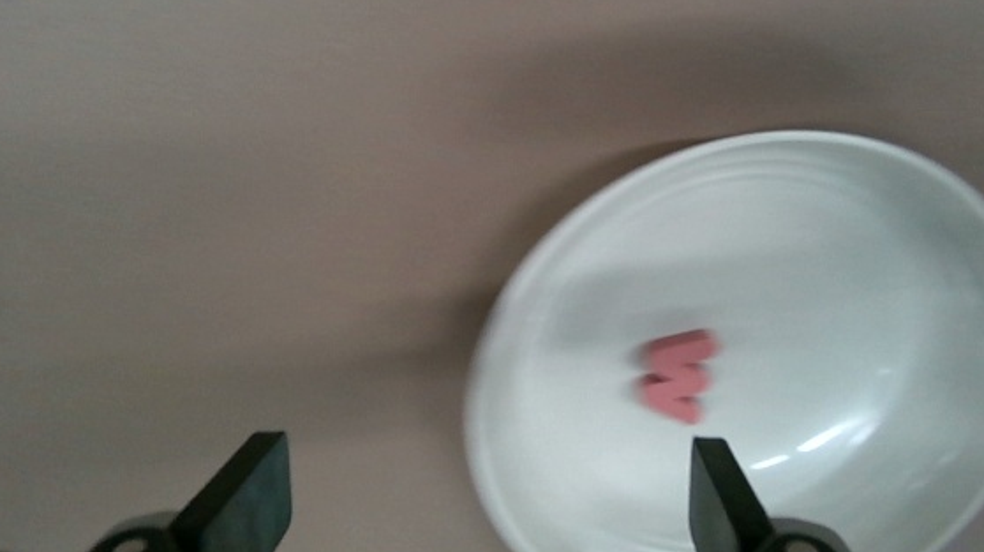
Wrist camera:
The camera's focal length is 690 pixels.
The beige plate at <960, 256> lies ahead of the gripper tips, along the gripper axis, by 7 centimetres.
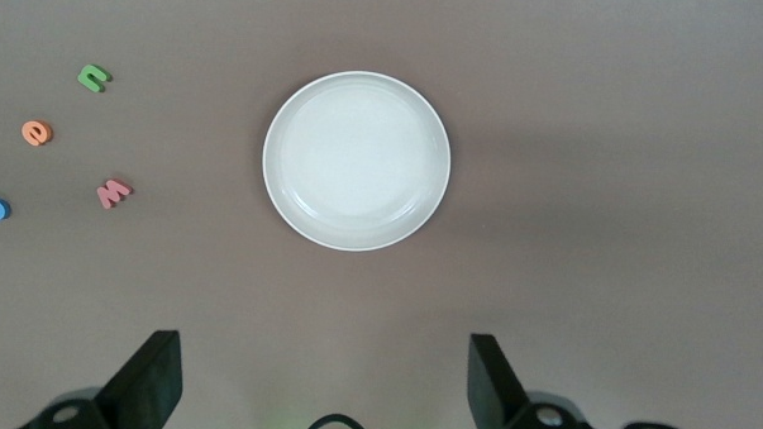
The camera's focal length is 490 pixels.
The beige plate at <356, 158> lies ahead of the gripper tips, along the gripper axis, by 38 centimetres.
